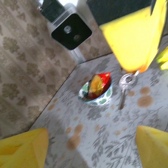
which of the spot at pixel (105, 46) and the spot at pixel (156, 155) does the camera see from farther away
the spot at pixel (105, 46)
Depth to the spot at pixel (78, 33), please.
0.169 meters
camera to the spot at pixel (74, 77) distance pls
0.729 meters
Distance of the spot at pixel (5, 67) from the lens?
0.553 meters
